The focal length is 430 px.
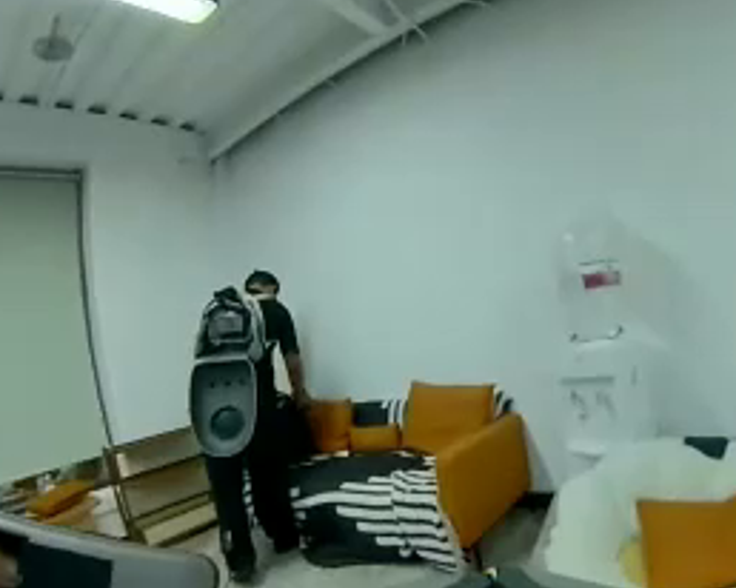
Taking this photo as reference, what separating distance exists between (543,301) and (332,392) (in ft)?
4.926

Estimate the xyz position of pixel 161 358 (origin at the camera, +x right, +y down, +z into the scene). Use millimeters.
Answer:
(-1459, 414, 3044)

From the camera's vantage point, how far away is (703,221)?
1383mm

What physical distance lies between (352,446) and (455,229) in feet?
4.348

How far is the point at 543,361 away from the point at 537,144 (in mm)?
1026

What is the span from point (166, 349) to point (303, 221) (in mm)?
1318

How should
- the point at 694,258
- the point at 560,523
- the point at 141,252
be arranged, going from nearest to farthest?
the point at 560,523 → the point at 694,258 → the point at 141,252

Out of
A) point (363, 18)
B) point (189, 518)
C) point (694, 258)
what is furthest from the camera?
point (189, 518)

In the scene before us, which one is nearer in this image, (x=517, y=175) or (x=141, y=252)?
(x=517, y=175)

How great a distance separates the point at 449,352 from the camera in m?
2.194

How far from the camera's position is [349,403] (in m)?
2.551

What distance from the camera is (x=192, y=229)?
3403 mm

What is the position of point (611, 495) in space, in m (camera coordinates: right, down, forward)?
(0.746, 0.638, 1.112)

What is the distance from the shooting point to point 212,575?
0.481 feet

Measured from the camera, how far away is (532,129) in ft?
6.225

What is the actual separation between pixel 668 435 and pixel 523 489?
73.9cm

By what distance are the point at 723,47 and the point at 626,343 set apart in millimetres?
1363

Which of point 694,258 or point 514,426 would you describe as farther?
point 514,426

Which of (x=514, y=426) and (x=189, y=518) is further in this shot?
(x=189, y=518)

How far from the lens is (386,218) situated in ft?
8.108

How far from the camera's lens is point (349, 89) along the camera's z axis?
2.690 metres

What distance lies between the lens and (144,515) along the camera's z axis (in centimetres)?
254.7

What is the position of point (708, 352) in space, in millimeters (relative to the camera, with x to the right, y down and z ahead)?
(1342, 206, 1351)
